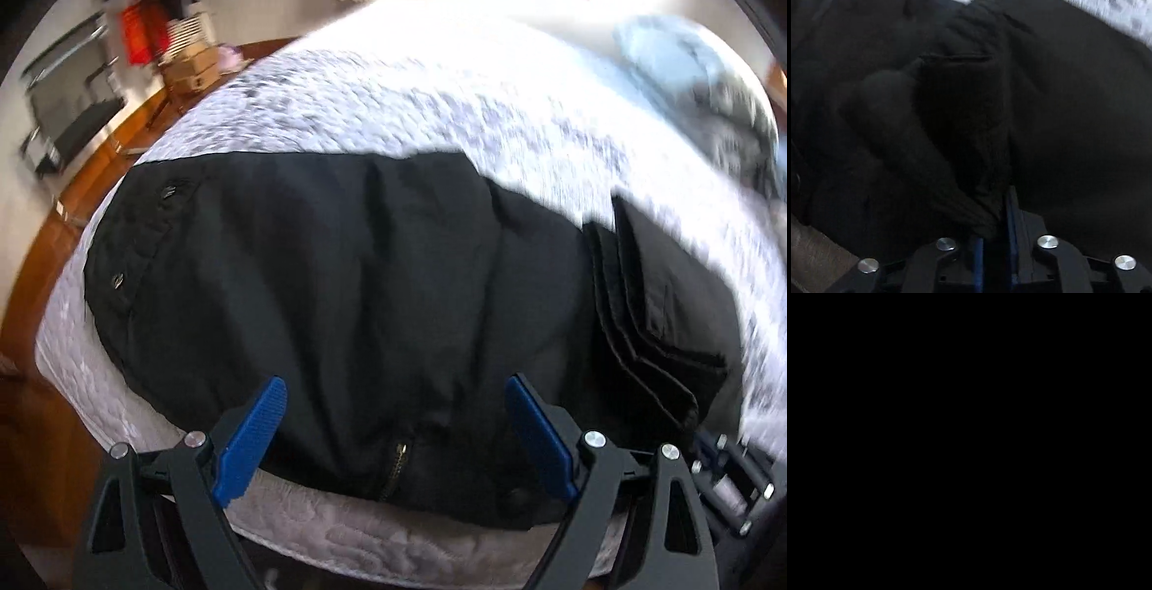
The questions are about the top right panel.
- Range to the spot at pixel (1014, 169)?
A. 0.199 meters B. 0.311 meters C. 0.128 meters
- C
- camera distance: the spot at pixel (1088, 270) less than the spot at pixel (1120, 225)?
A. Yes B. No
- A
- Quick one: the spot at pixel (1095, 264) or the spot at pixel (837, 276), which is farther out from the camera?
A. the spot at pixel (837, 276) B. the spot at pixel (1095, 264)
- A
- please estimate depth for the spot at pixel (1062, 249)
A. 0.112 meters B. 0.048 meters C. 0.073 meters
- C
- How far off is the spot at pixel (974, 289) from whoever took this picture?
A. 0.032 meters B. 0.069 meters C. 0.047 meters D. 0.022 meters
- B
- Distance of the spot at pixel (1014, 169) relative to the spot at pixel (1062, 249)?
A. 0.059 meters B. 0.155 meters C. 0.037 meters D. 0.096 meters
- A
